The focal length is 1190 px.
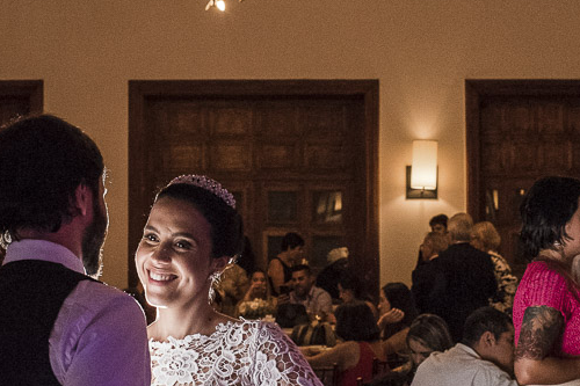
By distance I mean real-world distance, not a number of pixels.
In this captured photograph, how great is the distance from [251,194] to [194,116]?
0.89 metres

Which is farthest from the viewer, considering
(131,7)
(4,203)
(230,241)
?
(131,7)

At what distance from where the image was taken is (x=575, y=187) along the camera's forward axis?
11.9ft

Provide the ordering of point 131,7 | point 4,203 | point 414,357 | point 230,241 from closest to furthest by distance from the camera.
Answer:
point 4,203 → point 230,241 → point 414,357 → point 131,7

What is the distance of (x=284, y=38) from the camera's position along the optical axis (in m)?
10.8

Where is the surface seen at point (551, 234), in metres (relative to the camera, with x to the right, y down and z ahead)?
(0.78, 0.12, 3.60)

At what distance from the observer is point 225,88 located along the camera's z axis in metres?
10.8

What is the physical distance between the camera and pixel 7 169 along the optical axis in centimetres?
168

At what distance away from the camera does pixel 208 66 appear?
1077 cm

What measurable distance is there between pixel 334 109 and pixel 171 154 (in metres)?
1.57

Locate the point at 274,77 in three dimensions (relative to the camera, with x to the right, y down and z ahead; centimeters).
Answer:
(-14, -105, 1079)

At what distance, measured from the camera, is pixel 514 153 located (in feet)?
36.1

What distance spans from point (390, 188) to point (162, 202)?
8.64 metres

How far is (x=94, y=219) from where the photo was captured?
1.74 meters

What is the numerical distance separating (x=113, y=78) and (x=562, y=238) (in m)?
7.63

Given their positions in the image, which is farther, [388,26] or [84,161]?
[388,26]

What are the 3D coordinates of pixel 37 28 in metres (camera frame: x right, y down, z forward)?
(-2.29, -1.49, 10.72)

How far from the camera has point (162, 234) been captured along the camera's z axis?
224 centimetres

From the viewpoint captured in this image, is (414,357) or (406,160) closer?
(414,357)

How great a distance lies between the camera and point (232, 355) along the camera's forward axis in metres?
2.21

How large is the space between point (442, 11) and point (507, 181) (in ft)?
5.47

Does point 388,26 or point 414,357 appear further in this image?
point 388,26

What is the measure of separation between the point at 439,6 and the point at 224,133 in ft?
7.46
